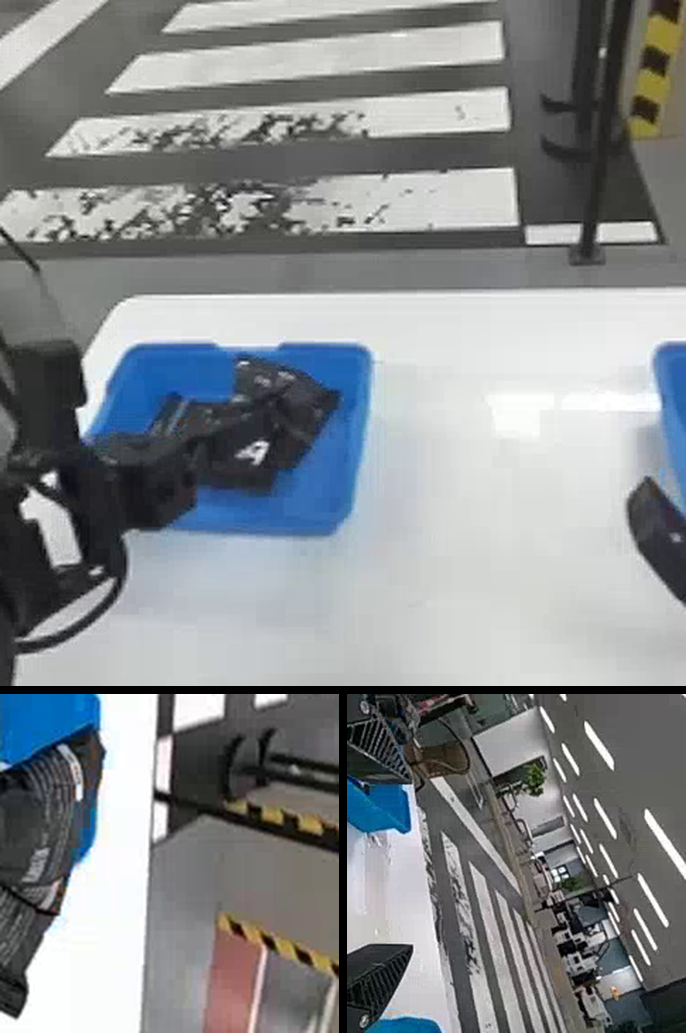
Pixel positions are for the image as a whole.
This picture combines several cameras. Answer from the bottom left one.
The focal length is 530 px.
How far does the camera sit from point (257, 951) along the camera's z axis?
3.67 metres

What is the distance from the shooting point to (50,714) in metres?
0.34

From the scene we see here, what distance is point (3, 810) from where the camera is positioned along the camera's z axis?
19.3 cm

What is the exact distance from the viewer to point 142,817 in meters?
0.57

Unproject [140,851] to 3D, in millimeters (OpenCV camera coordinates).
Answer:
(-32, -14, 582)

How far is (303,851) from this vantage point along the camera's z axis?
2.50 meters

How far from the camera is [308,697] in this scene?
10.308ft

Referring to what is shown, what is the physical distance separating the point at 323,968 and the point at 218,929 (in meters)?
0.61

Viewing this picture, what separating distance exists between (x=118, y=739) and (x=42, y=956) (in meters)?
0.21

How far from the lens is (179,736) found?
2.04 meters

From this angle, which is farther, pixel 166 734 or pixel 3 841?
pixel 166 734

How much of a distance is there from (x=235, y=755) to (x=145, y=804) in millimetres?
1988

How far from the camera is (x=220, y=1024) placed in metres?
3.54

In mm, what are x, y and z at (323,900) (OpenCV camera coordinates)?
(723, 169, 2522)

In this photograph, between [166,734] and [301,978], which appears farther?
[301,978]

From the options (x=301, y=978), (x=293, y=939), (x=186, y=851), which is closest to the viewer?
(x=186, y=851)

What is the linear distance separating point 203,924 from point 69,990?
7.398 feet

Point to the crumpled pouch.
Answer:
(50, 812)
